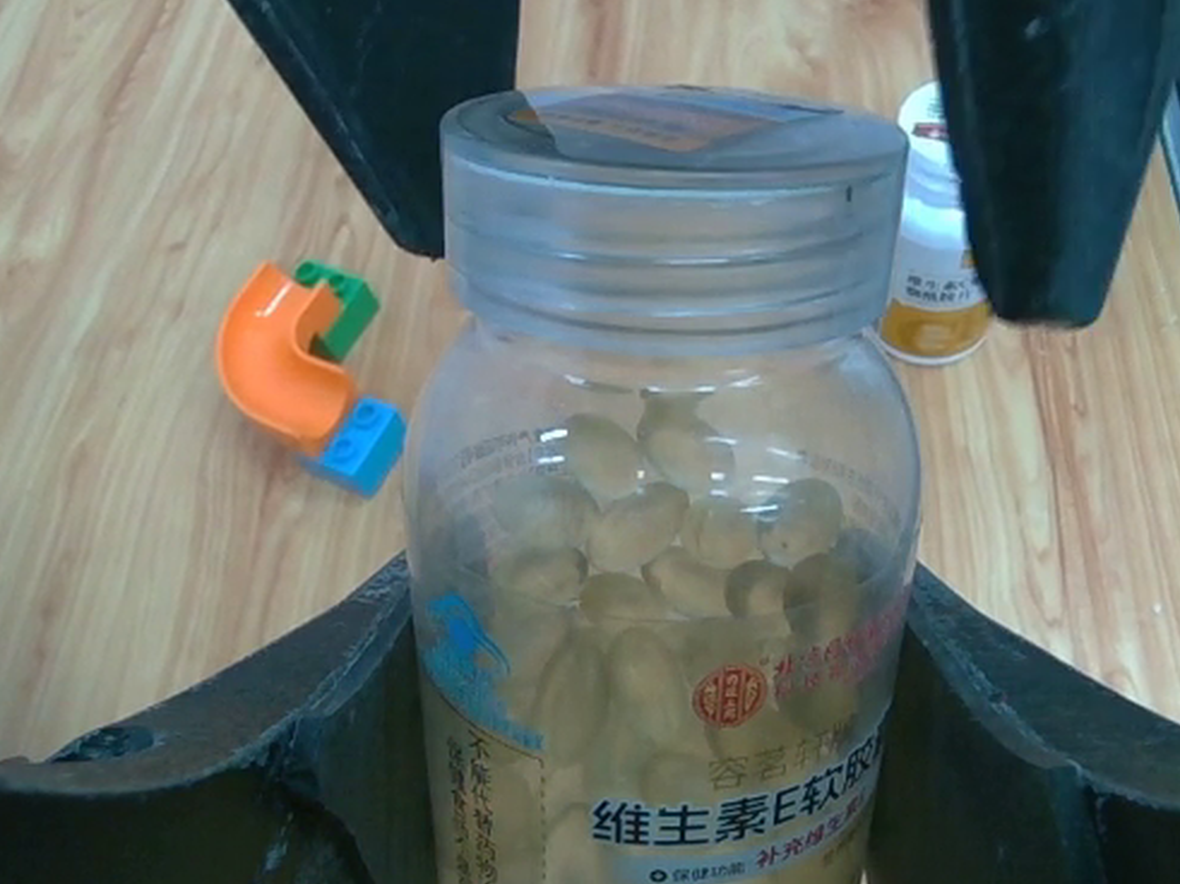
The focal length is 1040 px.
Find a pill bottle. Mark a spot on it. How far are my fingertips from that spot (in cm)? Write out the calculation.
Where the fingertips would meet: at (660, 545), depth ≈ 14.9 cm
Pill bottle: at (662, 462), depth ≈ 7.9 cm
Forward = object depth − fingertip depth = 7.9 − 14.9 = -7.0 cm
Right of the fingertips ≈ 0.1 cm
Down from the fingertips ≈ -1.4 cm
Total distance = √(forward² + right² + down²) = √((-7.0)² + 0.1² + (-1.4)²) = 7.1 cm
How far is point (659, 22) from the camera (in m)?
0.523
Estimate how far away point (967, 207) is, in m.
0.071
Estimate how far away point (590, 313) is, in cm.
7.7
